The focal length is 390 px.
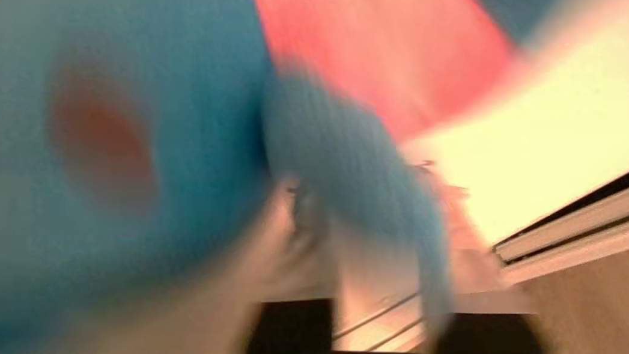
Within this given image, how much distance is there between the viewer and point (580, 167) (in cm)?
26.0

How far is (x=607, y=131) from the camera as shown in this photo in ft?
0.906

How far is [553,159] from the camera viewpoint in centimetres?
25.7

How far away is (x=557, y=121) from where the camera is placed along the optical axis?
27.0 cm
